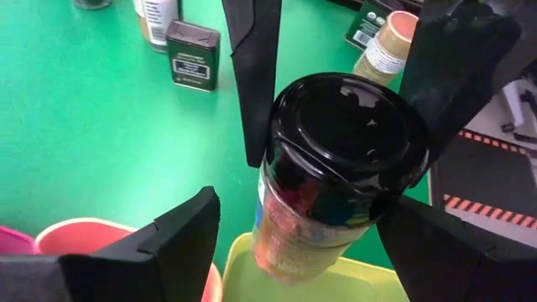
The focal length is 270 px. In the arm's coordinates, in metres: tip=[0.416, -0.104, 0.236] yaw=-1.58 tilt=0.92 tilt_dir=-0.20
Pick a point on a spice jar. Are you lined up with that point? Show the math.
Spice jar: pixel (344, 159)
Going straight down, the gripper lands at: (296, 200)
Error right in the image ≈ -0.004 m
Error up in the image ≈ -0.008 m (as if seen from straight overhead; perspective puts the point's pixel above the landing spot)
Image right, in the arm's axes = (cos(yaw), sin(yaw)) = (cos(-1.58), sin(-1.58)) = (-0.009, -1.000)
Image up, in the arm's axes = (-sin(yaw), cos(yaw)) = (1.000, -0.009)
Move = error right * image right + error up * image up = -0.004 * (-0.009, -1.000) + (-0.008) * (1.000, -0.009) = (-0.008, 0.004) m
Target = tip + move = (0.416, -0.104) + (-0.008, 0.004) = (0.408, -0.100) m
Distance to move = sqrt((-0.008)^2 + 0.004^2) = 0.009 m
Lined up (within 0.02 m)? 0.009 < 0.02, so yes
